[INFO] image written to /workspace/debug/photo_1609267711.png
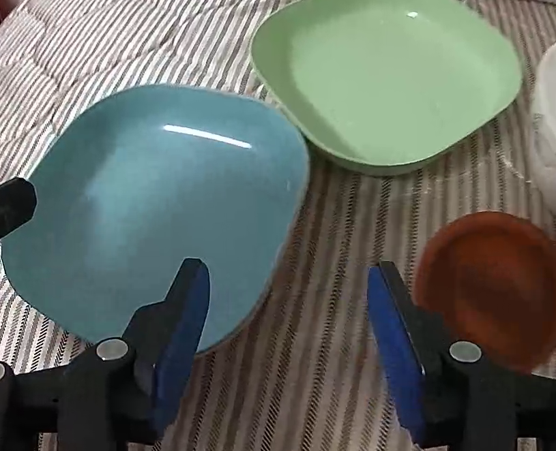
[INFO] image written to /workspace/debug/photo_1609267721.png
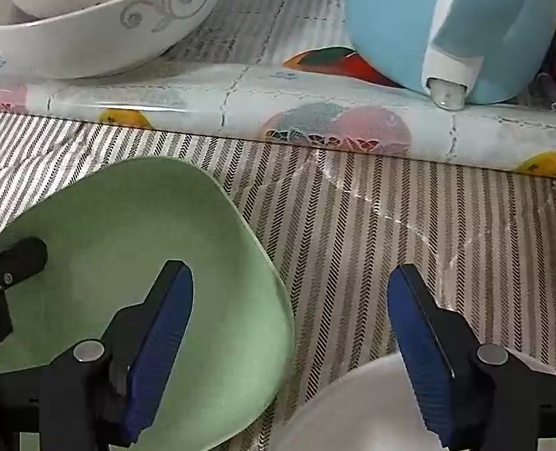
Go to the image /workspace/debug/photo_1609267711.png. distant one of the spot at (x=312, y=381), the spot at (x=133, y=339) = spot at (x=312, y=381)
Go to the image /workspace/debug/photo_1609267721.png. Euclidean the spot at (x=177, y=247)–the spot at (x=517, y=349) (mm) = 172
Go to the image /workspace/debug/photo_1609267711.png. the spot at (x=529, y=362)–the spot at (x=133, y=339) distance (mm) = 142
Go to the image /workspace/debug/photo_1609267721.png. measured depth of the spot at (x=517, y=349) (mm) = 173
